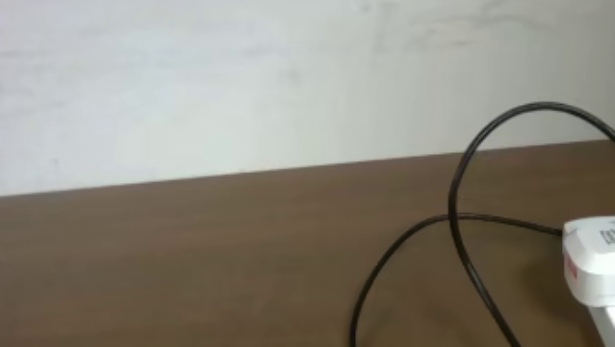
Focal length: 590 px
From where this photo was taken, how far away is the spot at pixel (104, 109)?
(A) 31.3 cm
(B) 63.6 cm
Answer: B
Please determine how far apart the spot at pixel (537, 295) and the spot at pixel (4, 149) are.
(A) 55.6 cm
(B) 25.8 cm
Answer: A
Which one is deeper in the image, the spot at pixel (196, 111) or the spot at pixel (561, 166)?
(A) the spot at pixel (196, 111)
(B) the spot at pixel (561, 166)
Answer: A
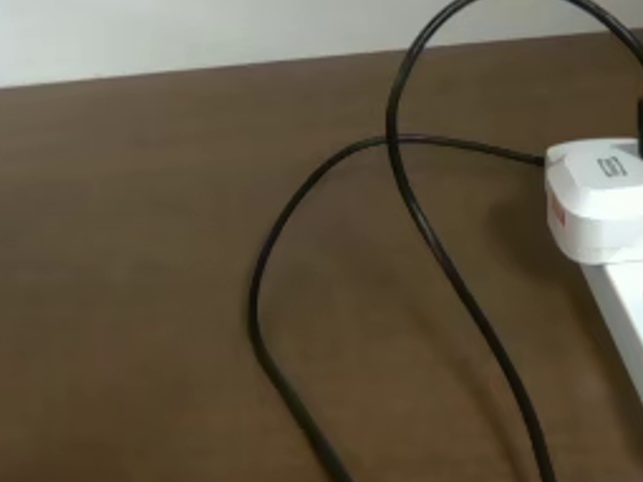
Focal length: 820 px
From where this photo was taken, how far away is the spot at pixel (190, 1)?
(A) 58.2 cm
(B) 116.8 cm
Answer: A
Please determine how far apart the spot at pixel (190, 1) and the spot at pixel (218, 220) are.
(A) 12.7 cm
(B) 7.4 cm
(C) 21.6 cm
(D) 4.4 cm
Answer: C
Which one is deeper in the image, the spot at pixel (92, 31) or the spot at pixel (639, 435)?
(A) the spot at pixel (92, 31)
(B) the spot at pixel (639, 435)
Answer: A
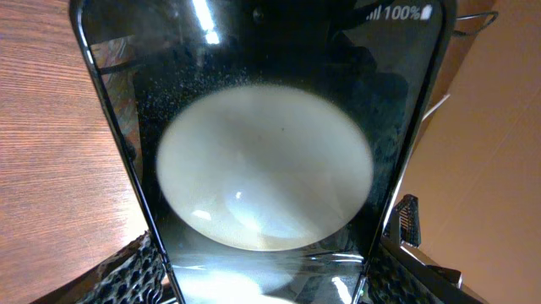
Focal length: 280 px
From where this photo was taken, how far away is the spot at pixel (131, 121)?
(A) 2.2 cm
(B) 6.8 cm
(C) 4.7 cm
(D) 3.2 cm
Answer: B
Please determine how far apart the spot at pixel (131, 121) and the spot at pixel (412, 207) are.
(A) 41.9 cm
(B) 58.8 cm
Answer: A
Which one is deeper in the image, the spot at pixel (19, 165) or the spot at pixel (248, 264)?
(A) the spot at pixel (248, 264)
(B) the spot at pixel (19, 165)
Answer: B
